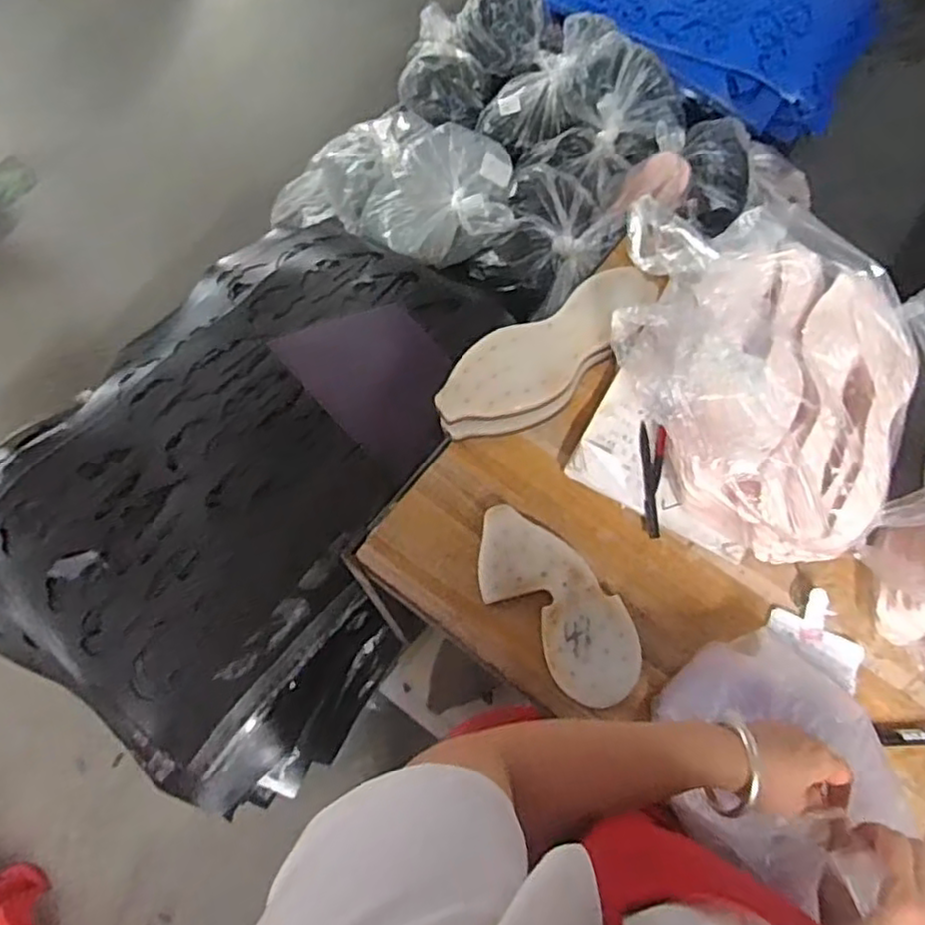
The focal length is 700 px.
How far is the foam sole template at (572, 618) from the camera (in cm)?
70.2
